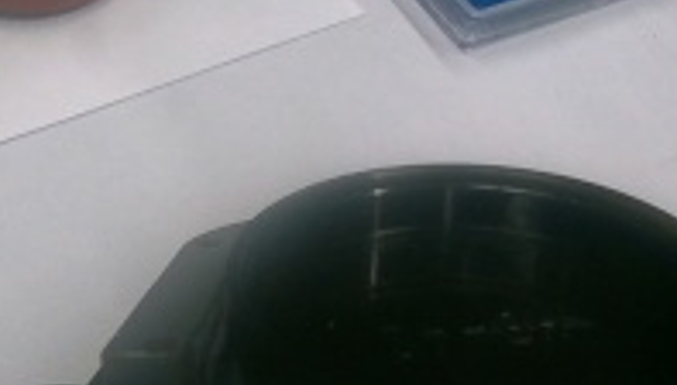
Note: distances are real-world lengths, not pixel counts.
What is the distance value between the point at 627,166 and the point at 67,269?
0.14 metres

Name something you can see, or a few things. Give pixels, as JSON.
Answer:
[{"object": "round black cap", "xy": [475, 338]}]

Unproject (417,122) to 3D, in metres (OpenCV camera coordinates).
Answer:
(0.020, -0.017, 0.190)

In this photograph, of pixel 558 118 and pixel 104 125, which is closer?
pixel 104 125

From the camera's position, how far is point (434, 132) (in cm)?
18.8

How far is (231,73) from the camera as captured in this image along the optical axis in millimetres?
190

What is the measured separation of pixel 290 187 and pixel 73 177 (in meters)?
0.05

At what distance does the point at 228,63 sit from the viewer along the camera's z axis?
192 mm

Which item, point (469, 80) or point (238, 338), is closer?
point (238, 338)

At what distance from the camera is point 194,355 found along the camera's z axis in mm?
73

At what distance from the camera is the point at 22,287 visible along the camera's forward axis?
0.489 ft

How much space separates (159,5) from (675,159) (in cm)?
14.1

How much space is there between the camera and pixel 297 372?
0.251ft

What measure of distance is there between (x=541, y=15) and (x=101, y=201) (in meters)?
0.13

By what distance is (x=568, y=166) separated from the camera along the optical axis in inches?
7.41

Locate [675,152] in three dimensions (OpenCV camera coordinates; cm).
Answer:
(9.1, -1.1, 19.7)

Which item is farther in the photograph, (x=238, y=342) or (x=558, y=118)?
(x=558, y=118)

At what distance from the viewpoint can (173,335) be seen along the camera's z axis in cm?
7.5
